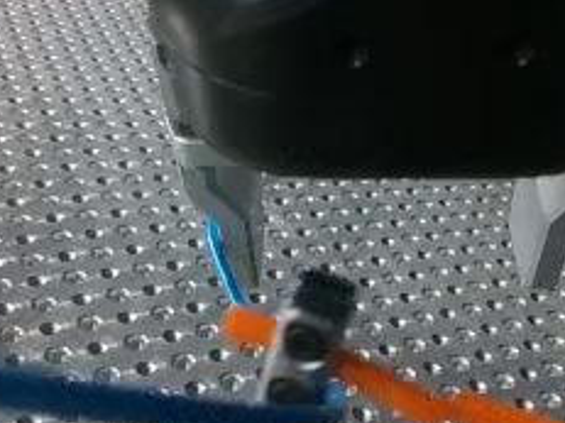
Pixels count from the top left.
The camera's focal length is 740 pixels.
Which has more distance from the camera: the spot at pixel (348, 231) or the spot at pixel (86, 1)?
(A) the spot at pixel (348, 231) (B) the spot at pixel (86, 1)
B
please estimate depth for the spot at pixel (118, 15)
(A) 0.318 meters (B) 0.178 meters (C) 0.567 meters (D) 0.100 meters
C
I want to know how far the spot at pixel (128, 255) is from the camera.
(A) 0.334 meters (B) 0.210 meters
A
How far away does the spot at pixel (417, 301) sit from the point where this was shot?
(A) 0.186 meters (B) 0.345 meters (C) 0.054 meters (D) 0.100 meters
B
In this picture, how far from the camera is the spot at pixel (77, 328)?
(A) 0.063 meters (B) 0.291 meters (C) 0.135 meters
B
How far does the camera sit from the spot at pixel (397, 367)?
(A) 0.305 meters (B) 0.549 meters (C) 0.986 meters
A
